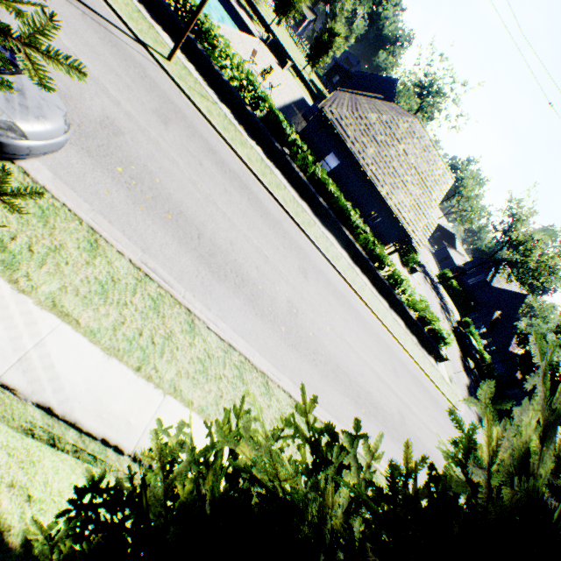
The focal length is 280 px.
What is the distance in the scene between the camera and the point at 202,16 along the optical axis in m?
13.6

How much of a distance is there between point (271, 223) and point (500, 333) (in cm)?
5302

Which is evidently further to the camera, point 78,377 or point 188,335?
point 188,335

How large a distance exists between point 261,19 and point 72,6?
39272mm

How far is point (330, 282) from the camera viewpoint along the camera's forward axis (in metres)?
14.4

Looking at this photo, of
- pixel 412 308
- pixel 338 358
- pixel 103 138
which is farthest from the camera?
pixel 412 308

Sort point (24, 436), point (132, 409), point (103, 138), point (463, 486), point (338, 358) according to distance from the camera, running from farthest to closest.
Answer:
1. point (338, 358)
2. point (103, 138)
3. point (132, 409)
4. point (24, 436)
5. point (463, 486)

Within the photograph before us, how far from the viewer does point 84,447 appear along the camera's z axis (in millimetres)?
4234

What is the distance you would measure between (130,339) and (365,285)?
15.4m

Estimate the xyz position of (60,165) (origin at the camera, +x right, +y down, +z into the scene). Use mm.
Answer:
(-4902, -2573, 6262)

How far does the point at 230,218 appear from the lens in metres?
10.3

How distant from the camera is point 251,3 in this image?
3734cm

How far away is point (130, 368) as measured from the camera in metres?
5.24

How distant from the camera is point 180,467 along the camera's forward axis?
171 cm

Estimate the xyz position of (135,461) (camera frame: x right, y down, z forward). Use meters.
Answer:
(-2.40, 2.99, 4.63)

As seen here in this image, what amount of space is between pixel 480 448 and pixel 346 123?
774 inches

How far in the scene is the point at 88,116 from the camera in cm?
751

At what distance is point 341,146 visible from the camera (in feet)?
59.2

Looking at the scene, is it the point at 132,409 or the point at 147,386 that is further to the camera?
the point at 147,386

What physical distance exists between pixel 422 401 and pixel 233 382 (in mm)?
14164

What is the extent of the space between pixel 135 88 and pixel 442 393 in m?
24.3

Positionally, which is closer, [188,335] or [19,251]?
[19,251]

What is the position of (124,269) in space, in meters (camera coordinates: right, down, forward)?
(-3.38, -0.24, 6.10)
